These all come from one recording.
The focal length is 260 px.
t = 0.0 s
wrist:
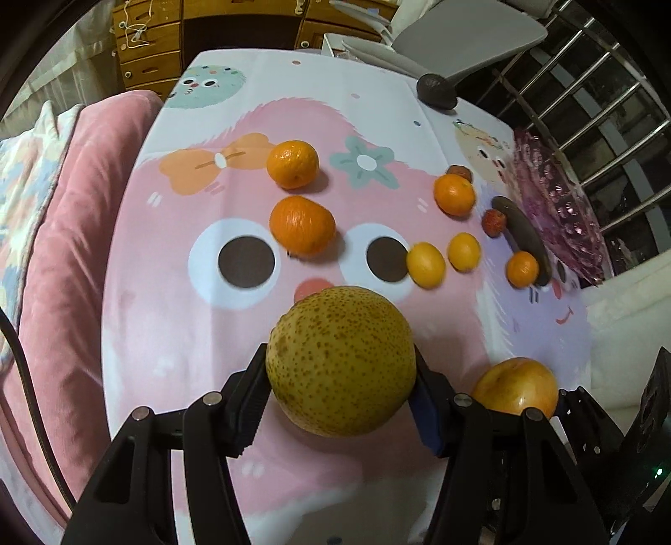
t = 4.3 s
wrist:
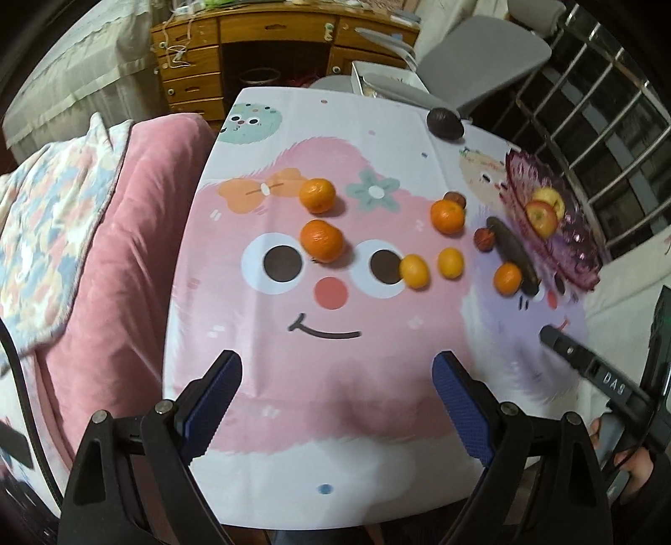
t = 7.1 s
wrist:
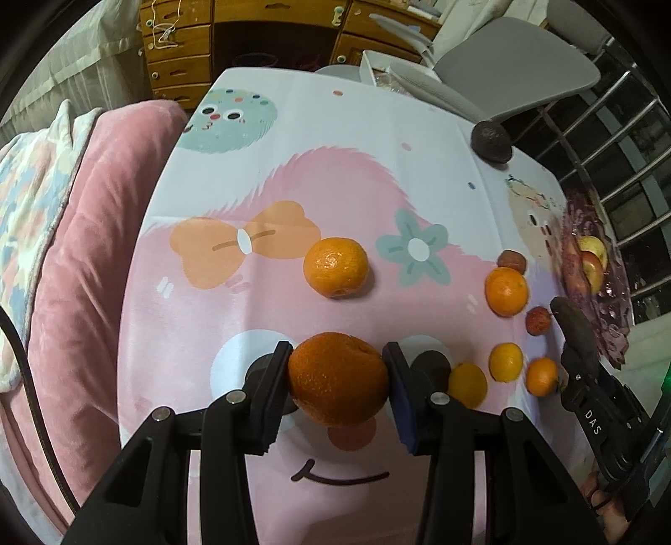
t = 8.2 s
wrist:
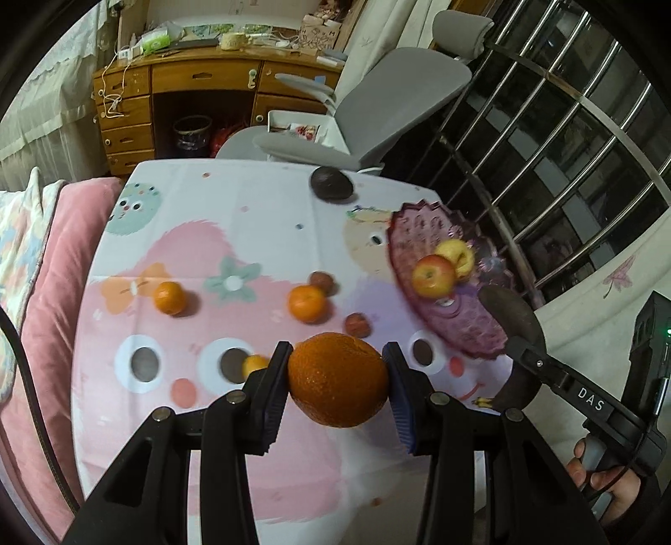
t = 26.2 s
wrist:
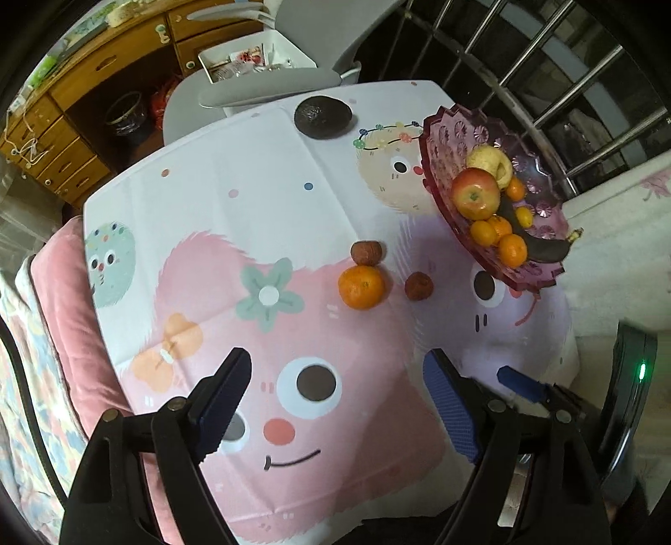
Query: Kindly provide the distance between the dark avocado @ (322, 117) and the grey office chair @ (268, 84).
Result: Approximately 134 mm.
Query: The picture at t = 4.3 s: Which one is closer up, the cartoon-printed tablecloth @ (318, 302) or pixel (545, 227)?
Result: The cartoon-printed tablecloth @ (318, 302).
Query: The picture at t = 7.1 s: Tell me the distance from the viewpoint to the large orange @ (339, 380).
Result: Approximately 88 mm.
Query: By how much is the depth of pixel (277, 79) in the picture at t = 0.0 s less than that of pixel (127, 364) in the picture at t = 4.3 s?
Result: 90 mm.
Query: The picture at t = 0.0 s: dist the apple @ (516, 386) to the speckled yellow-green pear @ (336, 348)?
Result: Approximately 120 mm.
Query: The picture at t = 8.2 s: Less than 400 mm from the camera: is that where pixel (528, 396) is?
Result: Yes.
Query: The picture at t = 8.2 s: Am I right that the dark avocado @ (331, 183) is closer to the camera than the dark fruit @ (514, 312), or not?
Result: No.
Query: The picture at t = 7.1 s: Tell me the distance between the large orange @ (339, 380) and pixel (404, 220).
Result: Approximately 167 mm.
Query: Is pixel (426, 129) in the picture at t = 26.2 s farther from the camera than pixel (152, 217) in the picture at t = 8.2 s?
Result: No.
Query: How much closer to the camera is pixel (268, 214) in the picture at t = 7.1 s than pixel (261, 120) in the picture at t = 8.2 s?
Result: 770 mm.
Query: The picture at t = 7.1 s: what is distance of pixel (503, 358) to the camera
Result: Approximately 175 mm.
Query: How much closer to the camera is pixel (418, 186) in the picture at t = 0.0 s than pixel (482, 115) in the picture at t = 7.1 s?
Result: 88 mm.
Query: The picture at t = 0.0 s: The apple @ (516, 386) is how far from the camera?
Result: Approximately 116 mm.
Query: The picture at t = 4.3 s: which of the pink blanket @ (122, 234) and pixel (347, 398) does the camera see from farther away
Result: The pink blanket @ (122, 234).
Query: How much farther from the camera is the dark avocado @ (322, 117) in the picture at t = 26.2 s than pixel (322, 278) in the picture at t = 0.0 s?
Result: 75 mm.
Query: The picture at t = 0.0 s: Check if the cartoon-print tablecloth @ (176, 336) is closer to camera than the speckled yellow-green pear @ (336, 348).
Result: No.
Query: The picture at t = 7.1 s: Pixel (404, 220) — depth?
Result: Approximately 215 mm.
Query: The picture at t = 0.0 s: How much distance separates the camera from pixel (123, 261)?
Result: Approximately 149 mm.
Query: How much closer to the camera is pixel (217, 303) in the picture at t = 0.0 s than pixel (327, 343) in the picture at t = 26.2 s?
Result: 103 mm.
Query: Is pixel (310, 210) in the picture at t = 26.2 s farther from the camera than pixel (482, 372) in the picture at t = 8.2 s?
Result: No.
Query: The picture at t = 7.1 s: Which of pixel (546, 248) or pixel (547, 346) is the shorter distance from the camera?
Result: Pixel (547, 346).
